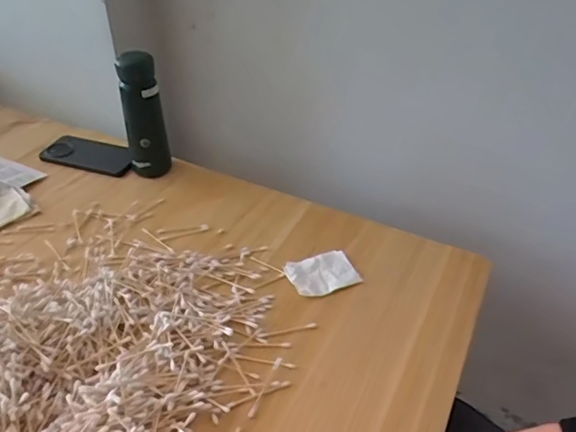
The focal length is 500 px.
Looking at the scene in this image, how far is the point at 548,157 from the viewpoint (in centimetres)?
55.6

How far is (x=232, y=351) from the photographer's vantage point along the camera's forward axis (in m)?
0.55

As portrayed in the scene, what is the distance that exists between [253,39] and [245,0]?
2.04 inches

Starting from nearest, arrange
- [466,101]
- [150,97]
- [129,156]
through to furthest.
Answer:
[466,101] < [150,97] < [129,156]

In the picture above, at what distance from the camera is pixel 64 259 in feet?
2.14

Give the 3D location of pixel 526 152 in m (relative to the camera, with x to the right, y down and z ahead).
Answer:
(0.270, -0.072, 0.564)

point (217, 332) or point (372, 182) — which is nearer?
point (217, 332)

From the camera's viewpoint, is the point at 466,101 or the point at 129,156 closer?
the point at 466,101

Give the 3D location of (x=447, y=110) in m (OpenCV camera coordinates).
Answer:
(0.181, -0.120, 0.566)

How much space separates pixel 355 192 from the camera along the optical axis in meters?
0.79

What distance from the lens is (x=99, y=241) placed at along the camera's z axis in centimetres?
68.4

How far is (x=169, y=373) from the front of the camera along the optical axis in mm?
508

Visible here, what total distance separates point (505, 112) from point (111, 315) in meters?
0.48

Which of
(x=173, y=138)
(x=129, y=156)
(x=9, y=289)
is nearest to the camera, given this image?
(x=9, y=289)

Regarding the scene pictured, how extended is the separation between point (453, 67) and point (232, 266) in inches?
13.59

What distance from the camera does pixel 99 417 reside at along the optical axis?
0.45 metres

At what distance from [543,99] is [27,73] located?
92.9cm

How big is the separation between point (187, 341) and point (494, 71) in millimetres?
413

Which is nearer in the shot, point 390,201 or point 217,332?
point 217,332

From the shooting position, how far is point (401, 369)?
54.4 centimetres

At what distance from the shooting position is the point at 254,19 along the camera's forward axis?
684mm

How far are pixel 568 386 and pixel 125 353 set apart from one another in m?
0.71

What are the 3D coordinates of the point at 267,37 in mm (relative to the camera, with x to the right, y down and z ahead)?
(-28, -244, 682)
